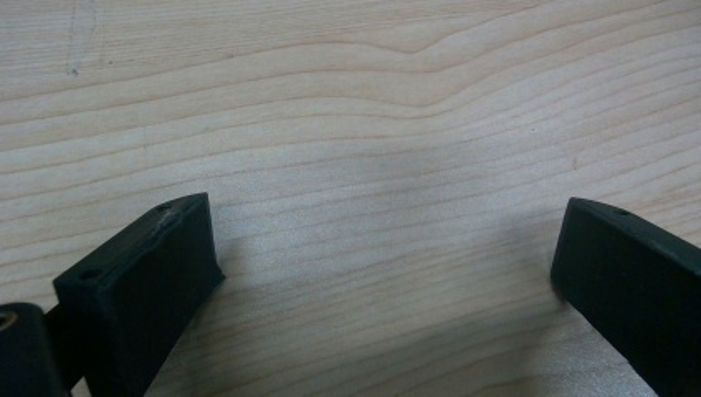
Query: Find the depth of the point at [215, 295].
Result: 95 mm
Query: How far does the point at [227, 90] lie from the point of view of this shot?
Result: 124 mm
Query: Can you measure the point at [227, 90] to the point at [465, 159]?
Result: 83 mm
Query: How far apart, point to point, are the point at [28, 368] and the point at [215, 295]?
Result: 49 mm
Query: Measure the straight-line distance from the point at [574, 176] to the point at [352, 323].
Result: 81 mm
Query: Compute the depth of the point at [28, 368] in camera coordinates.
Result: 46 mm
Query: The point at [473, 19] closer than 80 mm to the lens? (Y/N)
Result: N
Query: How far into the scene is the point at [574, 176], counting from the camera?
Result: 110 mm
